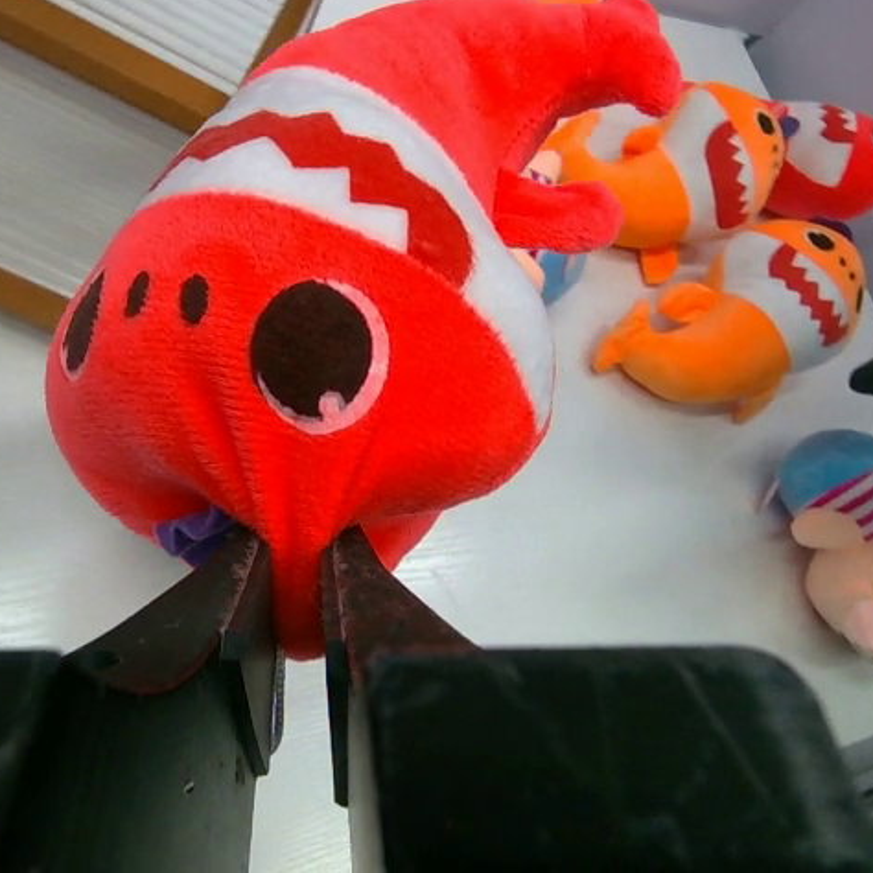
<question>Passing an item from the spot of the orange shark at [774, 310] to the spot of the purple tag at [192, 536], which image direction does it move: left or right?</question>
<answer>left</answer>
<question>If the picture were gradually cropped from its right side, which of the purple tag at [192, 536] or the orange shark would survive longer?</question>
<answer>the purple tag</answer>
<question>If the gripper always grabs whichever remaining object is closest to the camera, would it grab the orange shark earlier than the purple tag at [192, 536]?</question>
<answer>no</answer>
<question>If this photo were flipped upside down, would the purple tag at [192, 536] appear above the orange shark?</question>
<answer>yes</answer>
